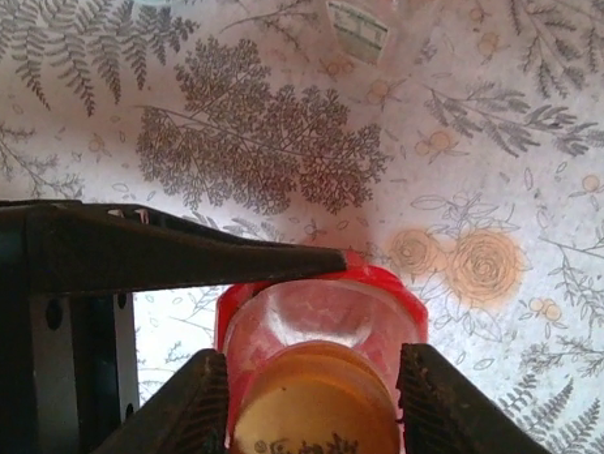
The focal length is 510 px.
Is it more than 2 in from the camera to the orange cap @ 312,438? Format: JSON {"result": true}
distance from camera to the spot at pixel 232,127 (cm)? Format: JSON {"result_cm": 31}
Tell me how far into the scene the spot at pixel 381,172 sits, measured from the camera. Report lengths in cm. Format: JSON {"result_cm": 30}
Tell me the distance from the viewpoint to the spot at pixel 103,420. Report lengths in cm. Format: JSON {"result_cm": 16}
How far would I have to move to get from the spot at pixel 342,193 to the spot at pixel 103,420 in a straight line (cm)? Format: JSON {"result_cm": 19}
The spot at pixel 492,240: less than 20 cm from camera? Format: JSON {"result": false}
